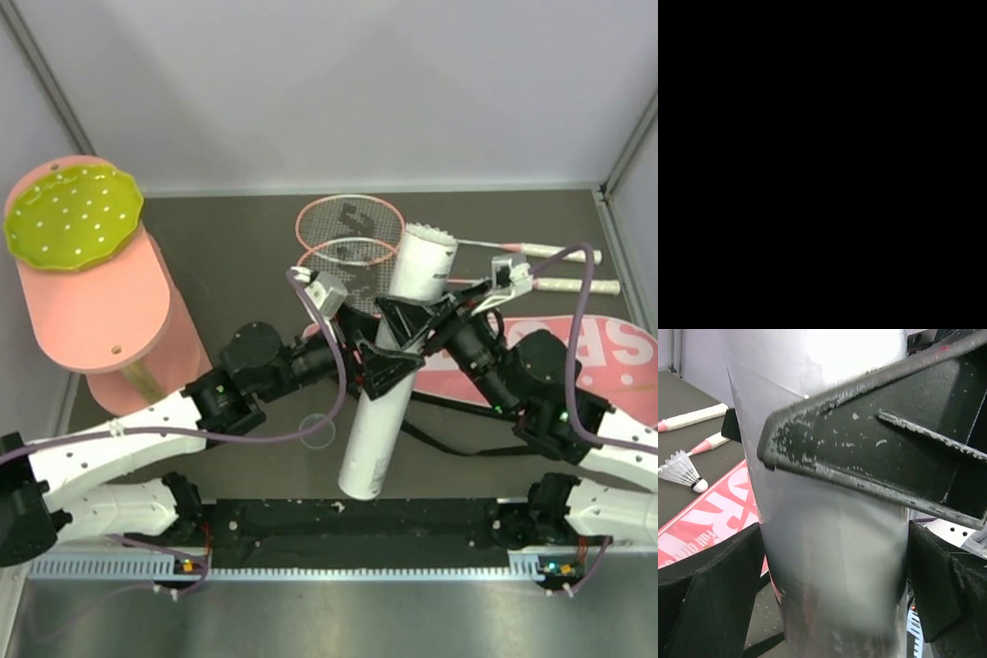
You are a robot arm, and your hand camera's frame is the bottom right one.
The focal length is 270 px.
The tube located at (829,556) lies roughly 0.051 m from the fingertips.
